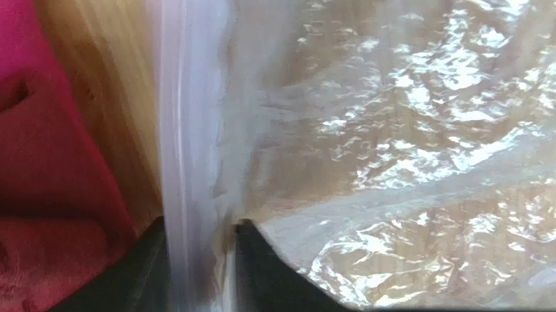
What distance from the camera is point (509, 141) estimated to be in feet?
0.54

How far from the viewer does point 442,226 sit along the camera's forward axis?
0.577ft

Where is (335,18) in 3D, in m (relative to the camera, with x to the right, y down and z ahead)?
(0.013, -0.032, 0.125)

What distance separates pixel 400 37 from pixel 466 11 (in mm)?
17

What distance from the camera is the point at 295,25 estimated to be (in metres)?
0.12

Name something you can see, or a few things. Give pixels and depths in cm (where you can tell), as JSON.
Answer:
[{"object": "clear crinkly zip-top bag", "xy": [471, 59]}, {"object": "zipper", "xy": [190, 59], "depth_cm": 11.9}]

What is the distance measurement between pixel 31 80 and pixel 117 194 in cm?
3.8

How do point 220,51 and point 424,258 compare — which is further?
point 424,258

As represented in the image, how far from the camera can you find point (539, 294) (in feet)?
0.66

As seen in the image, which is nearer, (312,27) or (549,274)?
(312,27)

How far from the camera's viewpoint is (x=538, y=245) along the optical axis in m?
0.19

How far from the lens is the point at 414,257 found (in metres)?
0.18

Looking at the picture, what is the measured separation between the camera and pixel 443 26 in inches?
5.32

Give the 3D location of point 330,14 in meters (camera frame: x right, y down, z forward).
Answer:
(0.012, -0.032, 0.124)

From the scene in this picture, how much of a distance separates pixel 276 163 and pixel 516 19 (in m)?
0.07

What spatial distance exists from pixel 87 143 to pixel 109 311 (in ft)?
0.14

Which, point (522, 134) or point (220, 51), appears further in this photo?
point (522, 134)

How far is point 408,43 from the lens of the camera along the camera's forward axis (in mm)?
135
